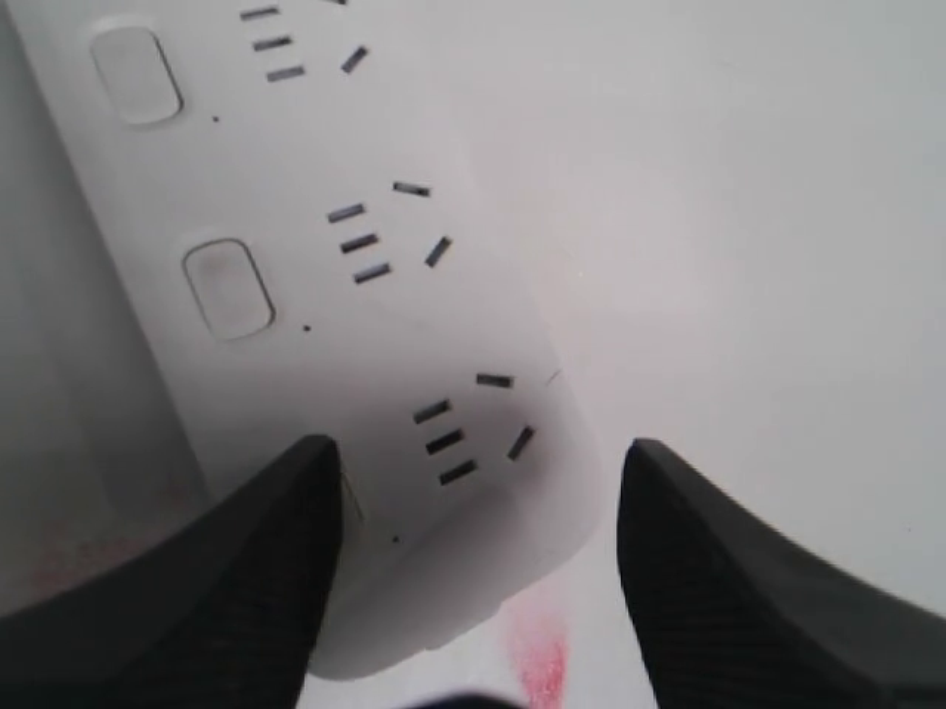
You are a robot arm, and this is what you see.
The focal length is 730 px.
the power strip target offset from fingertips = left by 0.6 centimeters, up by 1.5 centimeters and forward by 3.0 centimeters
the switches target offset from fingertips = left by 4.5 centimeters, up by 3.3 centimeters and forward by 2.6 centimeters
